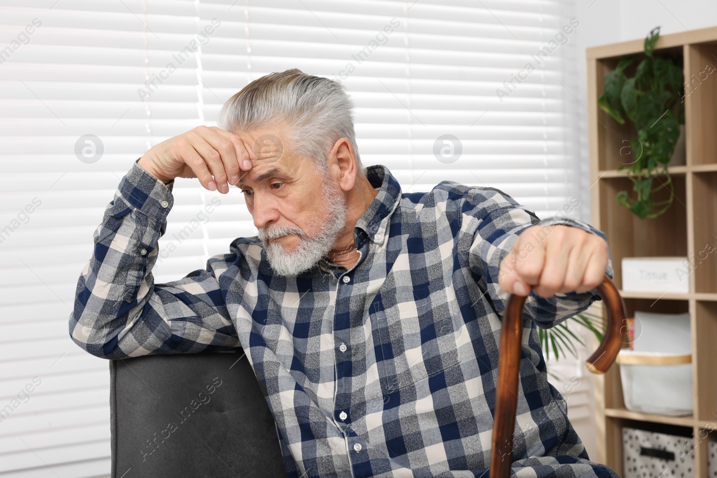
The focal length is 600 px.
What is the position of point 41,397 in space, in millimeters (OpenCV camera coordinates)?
(-875, 438, 1669)

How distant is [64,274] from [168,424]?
31.6 inches

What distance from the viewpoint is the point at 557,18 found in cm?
246

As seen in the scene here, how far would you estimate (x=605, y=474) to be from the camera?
107 centimetres

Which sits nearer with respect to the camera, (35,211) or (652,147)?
(35,211)

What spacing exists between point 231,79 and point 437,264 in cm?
107

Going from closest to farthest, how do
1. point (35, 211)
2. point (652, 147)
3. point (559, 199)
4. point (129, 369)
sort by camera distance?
point (129, 369), point (35, 211), point (652, 147), point (559, 199)

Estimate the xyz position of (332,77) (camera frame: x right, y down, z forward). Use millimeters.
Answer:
(-89, -550, 2057)

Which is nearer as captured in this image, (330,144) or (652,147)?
(330,144)

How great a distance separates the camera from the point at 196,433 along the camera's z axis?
3.67 ft

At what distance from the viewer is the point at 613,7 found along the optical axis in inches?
99.4

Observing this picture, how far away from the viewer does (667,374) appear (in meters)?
2.03

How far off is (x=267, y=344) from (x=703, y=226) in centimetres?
157

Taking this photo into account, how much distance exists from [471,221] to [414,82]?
1178 millimetres

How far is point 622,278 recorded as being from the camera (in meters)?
2.18

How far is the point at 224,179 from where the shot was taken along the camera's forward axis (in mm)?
1145

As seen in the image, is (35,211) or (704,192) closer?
(35,211)

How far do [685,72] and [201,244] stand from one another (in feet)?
5.38

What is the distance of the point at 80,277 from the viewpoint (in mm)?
1190

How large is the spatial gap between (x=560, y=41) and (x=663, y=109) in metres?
0.61

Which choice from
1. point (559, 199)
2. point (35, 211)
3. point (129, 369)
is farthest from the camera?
point (559, 199)

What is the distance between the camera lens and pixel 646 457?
7.10 ft

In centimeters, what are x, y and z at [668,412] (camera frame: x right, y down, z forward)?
(105, 59, 204)
